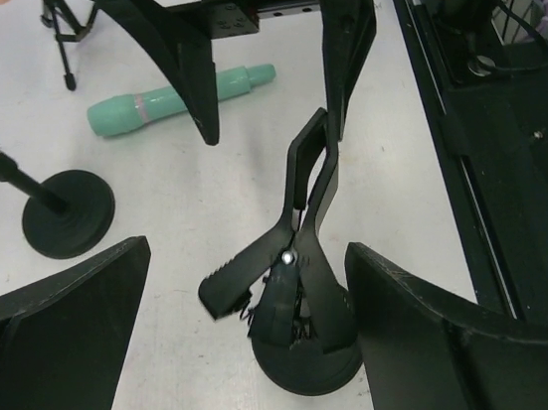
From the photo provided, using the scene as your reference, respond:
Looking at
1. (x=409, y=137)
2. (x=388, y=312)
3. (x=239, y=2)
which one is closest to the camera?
(x=388, y=312)

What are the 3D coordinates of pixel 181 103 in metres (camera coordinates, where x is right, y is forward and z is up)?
(-0.113, 0.472, 0.124)

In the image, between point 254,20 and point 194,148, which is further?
point 194,148

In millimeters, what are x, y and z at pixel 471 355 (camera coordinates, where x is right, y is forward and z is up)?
(31, 62, -24)

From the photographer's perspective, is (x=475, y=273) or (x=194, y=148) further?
(x=194, y=148)

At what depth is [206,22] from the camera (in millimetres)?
253

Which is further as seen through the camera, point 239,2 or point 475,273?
point 475,273

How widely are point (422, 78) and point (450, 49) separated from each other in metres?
0.051

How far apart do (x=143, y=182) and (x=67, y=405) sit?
39.3cm

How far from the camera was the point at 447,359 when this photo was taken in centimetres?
7.0

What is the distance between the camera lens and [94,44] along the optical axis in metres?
0.560

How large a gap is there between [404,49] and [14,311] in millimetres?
527

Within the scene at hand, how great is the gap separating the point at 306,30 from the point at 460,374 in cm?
53.6

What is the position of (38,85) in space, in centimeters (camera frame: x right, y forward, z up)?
(-33.6, 53.8, 17.0)

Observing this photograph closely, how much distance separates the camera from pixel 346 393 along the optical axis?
353 mm

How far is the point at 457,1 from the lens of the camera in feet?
1.523

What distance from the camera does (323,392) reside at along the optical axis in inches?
13.72

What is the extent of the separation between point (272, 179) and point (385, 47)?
235 mm

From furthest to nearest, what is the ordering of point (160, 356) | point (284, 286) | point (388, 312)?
point (160, 356)
point (284, 286)
point (388, 312)

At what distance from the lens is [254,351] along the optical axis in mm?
364

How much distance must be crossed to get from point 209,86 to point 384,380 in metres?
0.229

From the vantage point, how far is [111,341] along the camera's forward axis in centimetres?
11.5

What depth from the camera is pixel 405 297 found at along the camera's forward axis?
0.300 ft
